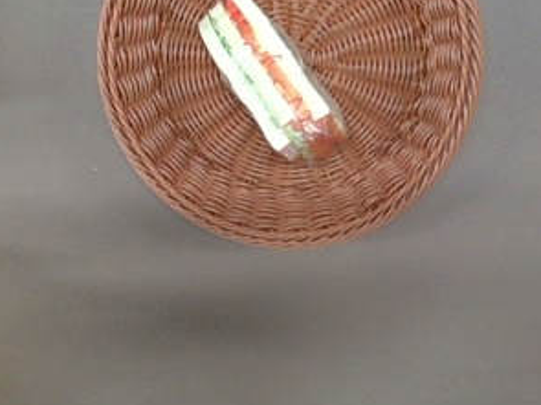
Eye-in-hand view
Looking at this photo, what's the depth of the basket at 178,125? Answer: 60.0 centimetres.
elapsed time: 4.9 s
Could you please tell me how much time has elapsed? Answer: The elapsed time is 4.9 seconds.
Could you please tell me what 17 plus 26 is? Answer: 17 plus 26 is 43.
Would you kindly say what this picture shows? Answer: The picture shows a long wrapped item, white with red and green markings, lying in a round brown woven basket on a grey surface.
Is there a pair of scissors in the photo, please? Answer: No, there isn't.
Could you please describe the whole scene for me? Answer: A round, reddish-brown woven basket sits on a plain grey surface, with its top edge cut off by the frame. Inside it lies a long wrapped item with white, red and green colouring, which looks like a packaged sandwich or roll. The rest of the surface in view is empty.
How much more remote from the camera is the spot at 68,292 than the spot at 320,153? Answer: by 13.7 centimetres
Work out how far the spot at 369,358 is from the camera's viewpoint. Answer: I'd say 65.5 centimetres.
Are the camera and the spot at 431,120 more than 100 centimetres apart? Answer: no
